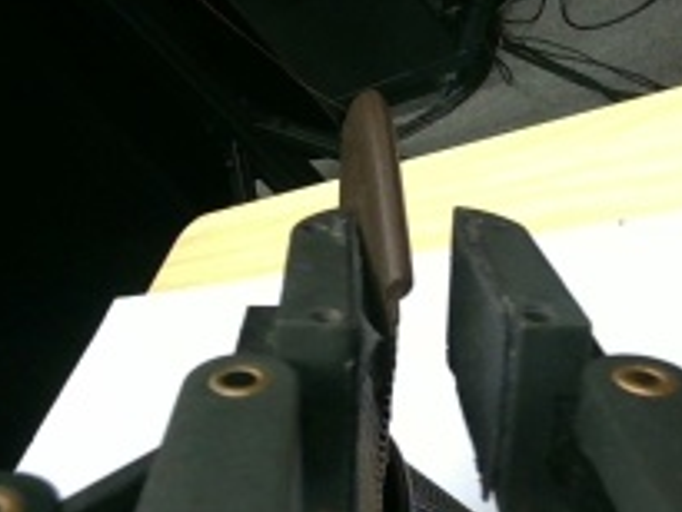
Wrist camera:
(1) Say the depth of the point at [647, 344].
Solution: 25.6 cm
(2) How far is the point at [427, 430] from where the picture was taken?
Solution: 29.7 cm
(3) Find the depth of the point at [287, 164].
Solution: 152.7 cm
